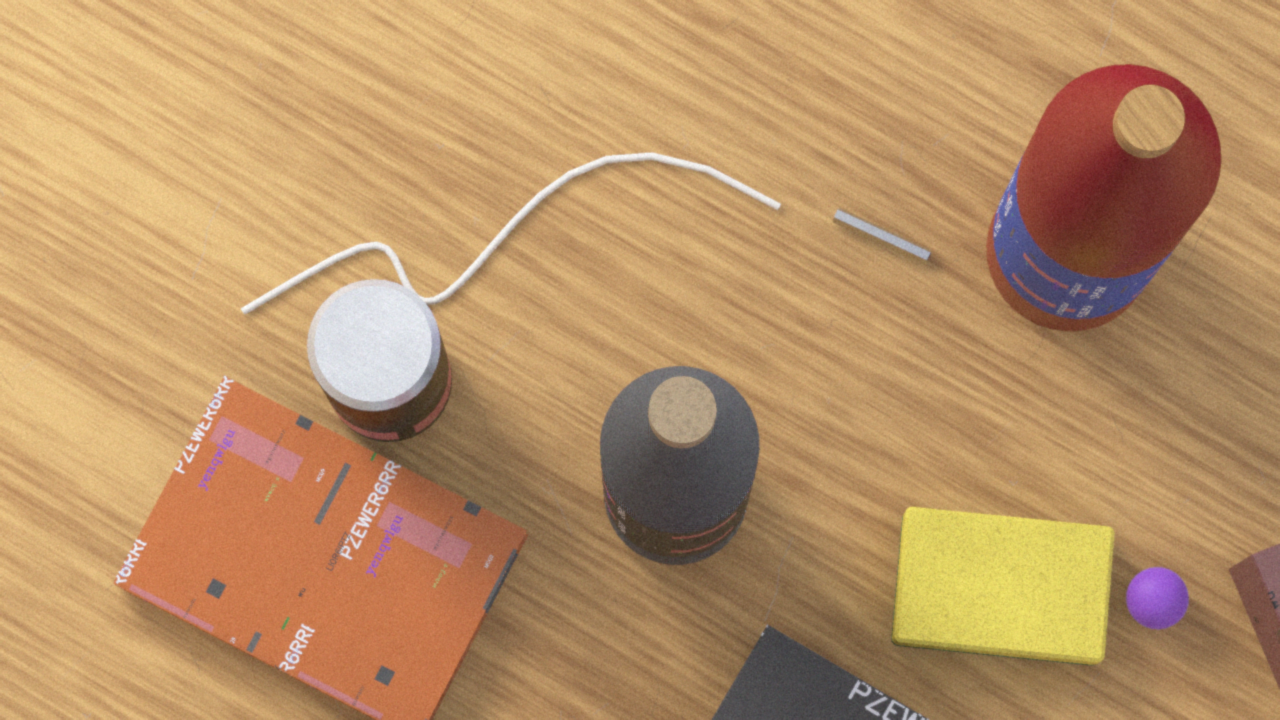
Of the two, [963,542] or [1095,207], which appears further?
[963,542]

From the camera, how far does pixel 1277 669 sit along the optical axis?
185.5cm

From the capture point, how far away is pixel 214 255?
1.907 m

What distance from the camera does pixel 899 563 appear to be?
6.126 ft

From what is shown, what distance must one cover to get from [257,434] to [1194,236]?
50.6cm

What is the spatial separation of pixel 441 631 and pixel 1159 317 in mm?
414

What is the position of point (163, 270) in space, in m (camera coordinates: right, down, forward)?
(-0.253, -0.047, 1.906)

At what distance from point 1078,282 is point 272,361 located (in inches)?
17.01

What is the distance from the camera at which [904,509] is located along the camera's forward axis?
1885 mm

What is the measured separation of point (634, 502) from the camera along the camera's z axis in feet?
5.555

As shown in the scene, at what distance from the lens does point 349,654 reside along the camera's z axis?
185.1 centimetres

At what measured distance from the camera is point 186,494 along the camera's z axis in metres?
1.865

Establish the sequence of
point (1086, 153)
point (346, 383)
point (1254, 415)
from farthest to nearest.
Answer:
1. point (1254, 415)
2. point (346, 383)
3. point (1086, 153)

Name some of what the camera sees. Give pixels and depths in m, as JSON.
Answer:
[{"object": "ball", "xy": [1157, 598], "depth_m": 1.846}]

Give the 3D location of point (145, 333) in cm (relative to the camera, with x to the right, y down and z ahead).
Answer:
(-26.2, -1.4, 190.1)

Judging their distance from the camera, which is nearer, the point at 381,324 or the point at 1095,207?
the point at 1095,207

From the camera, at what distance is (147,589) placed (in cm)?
185.7

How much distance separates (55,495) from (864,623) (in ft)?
1.410
